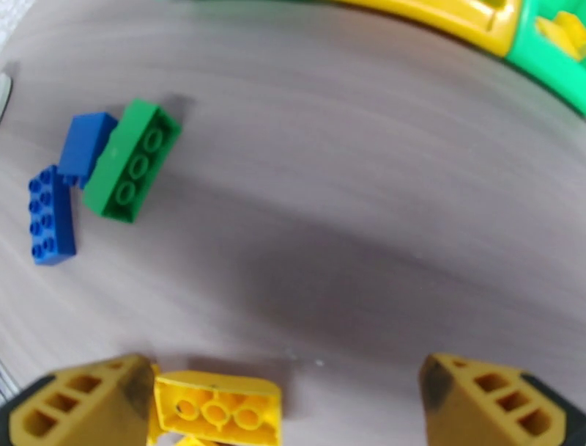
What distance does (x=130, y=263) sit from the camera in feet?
0.521

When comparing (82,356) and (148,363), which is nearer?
(148,363)

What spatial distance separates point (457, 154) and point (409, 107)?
3.7 cm

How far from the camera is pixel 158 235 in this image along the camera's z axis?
0.158 meters

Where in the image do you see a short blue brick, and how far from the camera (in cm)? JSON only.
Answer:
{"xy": [87, 139], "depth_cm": 13.9}

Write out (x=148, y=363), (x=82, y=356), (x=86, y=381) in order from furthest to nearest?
(x=82, y=356), (x=148, y=363), (x=86, y=381)

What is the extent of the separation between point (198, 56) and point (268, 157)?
0.092 meters

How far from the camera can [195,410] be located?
124mm

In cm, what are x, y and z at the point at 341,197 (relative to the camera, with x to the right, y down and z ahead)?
(2.5, -1.3, 14.9)

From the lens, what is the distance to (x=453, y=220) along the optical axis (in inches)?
5.51

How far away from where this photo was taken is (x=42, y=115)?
19.0cm

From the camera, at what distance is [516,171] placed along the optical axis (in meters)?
0.138

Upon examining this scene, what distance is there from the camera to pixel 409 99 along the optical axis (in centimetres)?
15.1

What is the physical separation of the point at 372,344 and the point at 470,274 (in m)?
0.062

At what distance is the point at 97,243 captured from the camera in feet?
0.538

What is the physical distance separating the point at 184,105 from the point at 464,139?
0.540ft

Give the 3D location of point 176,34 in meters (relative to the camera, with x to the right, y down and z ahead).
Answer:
(-0.082, -0.139, 0.177)

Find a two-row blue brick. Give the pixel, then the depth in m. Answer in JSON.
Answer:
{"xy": [51, 212], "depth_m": 0.153}

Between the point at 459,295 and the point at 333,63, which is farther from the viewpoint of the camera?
the point at 333,63
